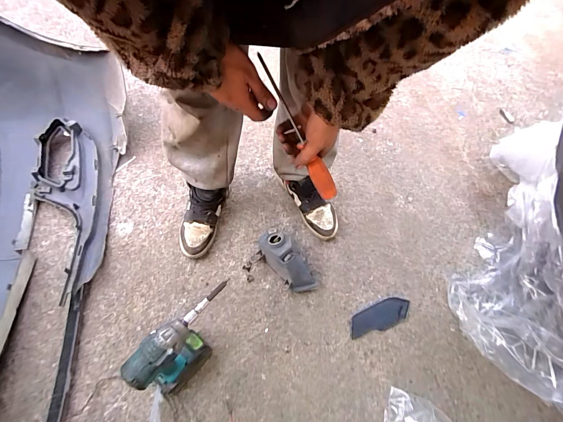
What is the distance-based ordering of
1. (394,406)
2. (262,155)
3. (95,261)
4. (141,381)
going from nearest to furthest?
(141,381) < (394,406) < (95,261) < (262,155)

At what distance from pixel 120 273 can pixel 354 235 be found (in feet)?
2.273

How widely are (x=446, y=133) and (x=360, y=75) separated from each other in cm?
99.0

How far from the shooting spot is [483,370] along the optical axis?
0.792 meters

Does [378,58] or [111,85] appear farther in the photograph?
[111,85]

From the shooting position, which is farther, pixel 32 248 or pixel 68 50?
pixel 68 50

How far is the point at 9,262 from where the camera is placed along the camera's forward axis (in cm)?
88.2

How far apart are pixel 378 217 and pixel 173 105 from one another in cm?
67.5

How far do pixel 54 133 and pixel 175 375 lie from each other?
869mm

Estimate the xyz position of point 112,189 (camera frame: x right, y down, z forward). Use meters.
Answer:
(-0.542, -0.070, 0.994)

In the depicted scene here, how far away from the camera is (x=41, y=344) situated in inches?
30.71

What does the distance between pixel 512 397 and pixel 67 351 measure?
108.8 cm

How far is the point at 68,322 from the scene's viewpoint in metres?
0.782

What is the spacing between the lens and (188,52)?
34.9cm

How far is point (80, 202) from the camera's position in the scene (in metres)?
0.929

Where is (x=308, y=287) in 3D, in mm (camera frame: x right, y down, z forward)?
(73, 206, 834)

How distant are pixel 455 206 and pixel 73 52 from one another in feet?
4.354

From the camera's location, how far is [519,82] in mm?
1373

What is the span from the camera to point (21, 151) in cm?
99.3

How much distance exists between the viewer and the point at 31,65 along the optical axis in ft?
3.292

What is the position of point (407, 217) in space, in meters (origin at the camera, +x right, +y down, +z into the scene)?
(0.405, 0.020, 1.000)

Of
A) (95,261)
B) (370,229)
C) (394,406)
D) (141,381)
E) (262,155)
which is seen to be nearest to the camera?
(141,381)

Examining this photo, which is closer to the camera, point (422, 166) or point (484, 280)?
point (484, 280)
